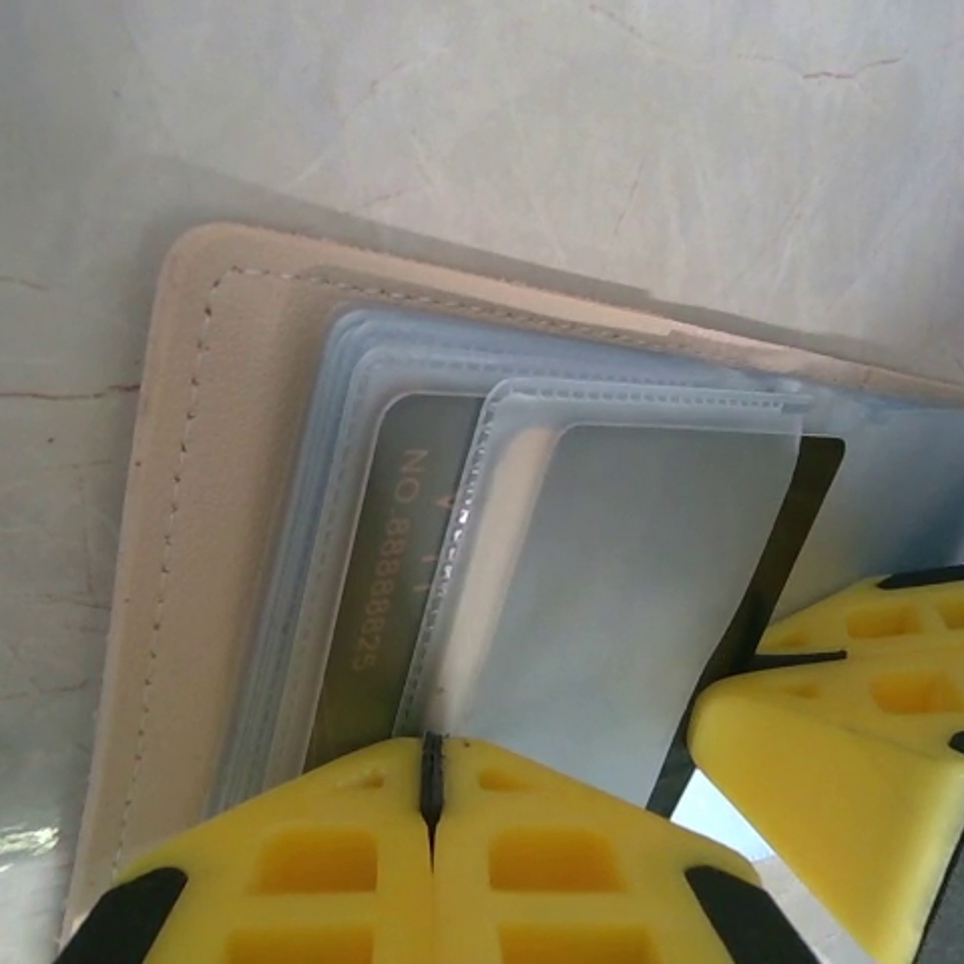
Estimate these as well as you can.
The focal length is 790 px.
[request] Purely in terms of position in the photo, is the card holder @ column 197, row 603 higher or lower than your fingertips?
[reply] higher
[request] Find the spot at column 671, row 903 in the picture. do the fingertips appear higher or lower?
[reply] higher
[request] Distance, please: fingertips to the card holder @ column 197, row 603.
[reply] 3.6 cm
